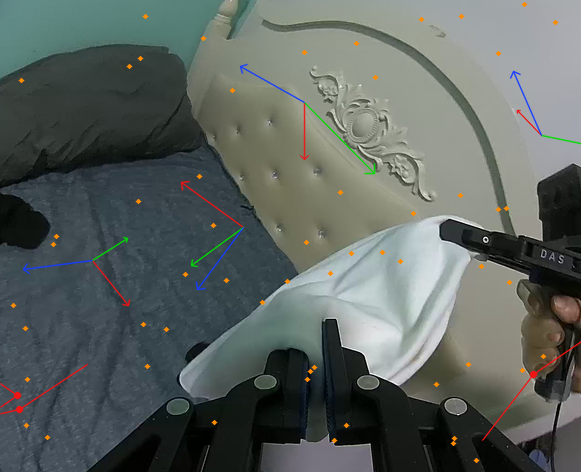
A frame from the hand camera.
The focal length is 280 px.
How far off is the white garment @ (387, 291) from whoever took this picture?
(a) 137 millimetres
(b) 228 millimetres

a

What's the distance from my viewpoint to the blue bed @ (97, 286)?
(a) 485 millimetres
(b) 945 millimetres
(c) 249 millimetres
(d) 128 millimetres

a

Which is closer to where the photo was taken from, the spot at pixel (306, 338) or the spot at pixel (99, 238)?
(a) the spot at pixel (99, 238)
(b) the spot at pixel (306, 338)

b

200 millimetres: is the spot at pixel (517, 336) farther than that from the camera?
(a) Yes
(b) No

a

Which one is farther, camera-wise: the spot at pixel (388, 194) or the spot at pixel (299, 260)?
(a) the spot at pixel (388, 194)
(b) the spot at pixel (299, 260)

b

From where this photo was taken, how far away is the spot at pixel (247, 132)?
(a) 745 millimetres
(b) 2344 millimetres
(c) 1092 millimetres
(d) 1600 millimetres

a

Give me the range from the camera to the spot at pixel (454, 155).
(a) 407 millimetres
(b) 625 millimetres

a

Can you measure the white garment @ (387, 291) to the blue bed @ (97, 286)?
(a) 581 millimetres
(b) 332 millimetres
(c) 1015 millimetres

a

